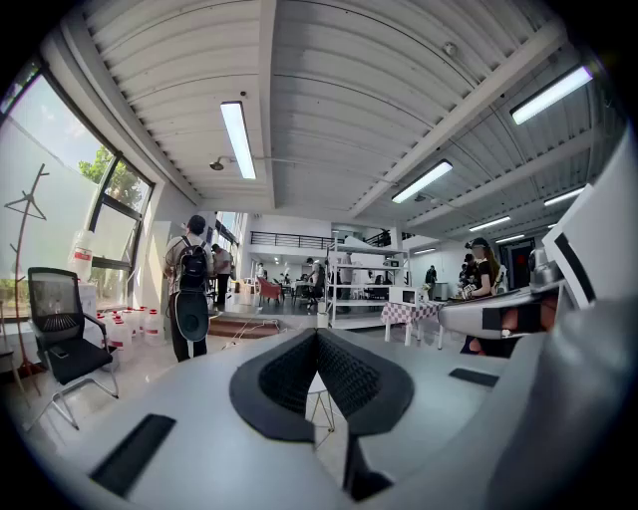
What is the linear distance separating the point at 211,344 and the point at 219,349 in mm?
211

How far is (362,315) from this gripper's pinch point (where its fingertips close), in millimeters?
3859

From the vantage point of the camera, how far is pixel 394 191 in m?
2.642

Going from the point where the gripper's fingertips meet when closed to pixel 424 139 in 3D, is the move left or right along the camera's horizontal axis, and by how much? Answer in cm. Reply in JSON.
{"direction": "right", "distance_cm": 139.3}

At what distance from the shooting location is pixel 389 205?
10.498 feet

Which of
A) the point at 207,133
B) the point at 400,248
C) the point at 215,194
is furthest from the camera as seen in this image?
the point at 400,248

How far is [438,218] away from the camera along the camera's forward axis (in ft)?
11.272

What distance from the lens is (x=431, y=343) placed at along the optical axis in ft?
6.648

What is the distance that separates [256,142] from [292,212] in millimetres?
1852

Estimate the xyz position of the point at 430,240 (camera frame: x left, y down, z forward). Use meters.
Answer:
(-4.309, -0.672, 4.755)

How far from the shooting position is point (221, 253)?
361.9cm

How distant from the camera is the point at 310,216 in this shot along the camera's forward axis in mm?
3508

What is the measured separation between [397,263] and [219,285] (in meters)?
4.659

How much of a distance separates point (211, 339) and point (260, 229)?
4.232 m

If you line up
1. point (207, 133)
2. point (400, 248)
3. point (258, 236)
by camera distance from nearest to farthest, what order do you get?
point (207, 133)
point (400, 248)
point (258, 236)

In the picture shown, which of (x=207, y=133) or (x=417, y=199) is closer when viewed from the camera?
(x=207, y=133)

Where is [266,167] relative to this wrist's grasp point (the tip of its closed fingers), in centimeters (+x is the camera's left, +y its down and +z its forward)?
(69.7, -138.0, 183.4)

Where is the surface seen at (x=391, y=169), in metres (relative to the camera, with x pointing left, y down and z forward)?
(-1.243, -1.434, 2.060)

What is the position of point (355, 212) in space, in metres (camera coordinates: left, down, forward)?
(-0.977, -1.089, 3.398)

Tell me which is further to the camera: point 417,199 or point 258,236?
point 258,236

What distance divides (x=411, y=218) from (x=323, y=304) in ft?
11.000

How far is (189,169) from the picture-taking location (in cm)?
198.9

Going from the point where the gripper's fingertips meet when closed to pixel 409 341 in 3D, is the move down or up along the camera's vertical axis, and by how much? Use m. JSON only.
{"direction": "down", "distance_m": 1.061}

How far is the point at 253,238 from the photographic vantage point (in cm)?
540.8

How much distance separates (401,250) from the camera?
10.918 feet

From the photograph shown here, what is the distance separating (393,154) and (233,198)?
3.300 m

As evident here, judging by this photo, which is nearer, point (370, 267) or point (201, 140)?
point (201, 140)
